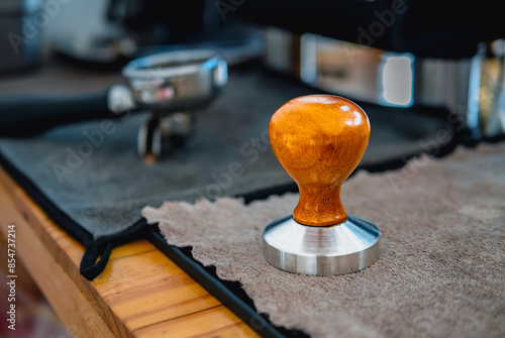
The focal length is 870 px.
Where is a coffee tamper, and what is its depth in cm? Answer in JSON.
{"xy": [320, 180], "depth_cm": 43.7}
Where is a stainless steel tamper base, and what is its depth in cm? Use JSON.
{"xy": [321, 246], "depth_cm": 43.9}
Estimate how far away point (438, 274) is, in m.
0.44
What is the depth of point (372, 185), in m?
0.57
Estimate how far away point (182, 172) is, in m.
0.66
